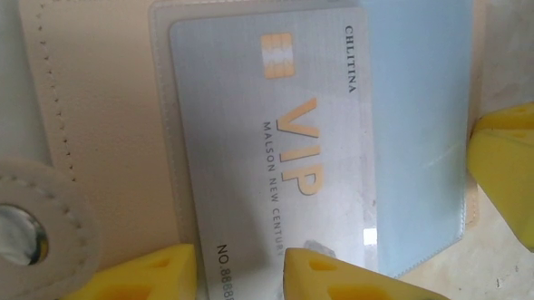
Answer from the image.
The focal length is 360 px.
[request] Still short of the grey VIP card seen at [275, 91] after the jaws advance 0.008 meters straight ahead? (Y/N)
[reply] Y
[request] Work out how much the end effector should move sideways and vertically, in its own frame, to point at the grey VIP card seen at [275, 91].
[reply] 0.009 meters to the right, 0.040 meters up
